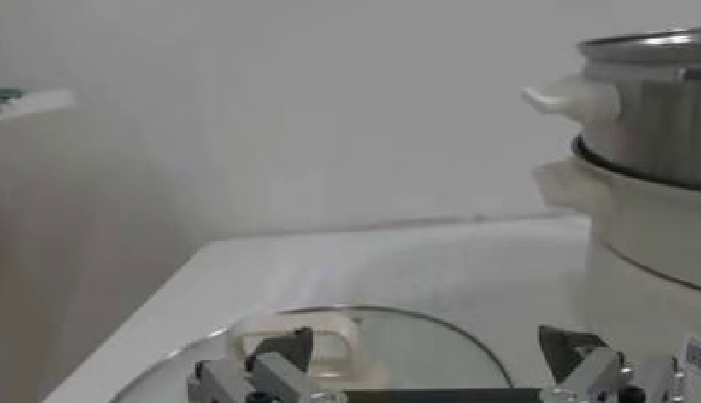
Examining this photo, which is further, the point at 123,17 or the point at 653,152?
the point at 123,17

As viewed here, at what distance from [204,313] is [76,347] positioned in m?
0.410

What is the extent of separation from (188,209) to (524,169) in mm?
435

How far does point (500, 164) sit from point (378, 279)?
227mm

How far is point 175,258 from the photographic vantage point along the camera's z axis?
78.2 cm

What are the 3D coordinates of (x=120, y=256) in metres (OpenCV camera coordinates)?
(-0.312, 0.076, 0.793)

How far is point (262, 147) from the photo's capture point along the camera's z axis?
71.9 cm

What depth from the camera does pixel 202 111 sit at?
71.5cm

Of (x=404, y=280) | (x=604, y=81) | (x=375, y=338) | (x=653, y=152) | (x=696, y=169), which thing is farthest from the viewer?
(x=404, y=280)

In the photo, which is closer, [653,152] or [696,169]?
[696,169]

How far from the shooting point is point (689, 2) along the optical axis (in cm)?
59.4

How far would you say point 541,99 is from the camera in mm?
335

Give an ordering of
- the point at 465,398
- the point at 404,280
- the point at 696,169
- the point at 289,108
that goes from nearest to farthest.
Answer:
the point at 465,398 → the point at 696,169 → the point at 404,280 → the point at 289,108

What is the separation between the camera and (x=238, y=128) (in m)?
0.715

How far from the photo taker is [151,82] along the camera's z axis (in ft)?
2.340

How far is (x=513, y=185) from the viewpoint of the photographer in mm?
687

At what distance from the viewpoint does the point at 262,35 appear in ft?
2.219

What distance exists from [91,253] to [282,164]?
0.994 feet

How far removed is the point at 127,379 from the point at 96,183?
0.385 meters

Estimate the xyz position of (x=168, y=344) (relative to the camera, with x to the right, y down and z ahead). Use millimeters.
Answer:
(-156, 123, 499)

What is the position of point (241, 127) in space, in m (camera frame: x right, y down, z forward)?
(-0.133, -0.092, 0.714)

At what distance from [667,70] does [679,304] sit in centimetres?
12.9
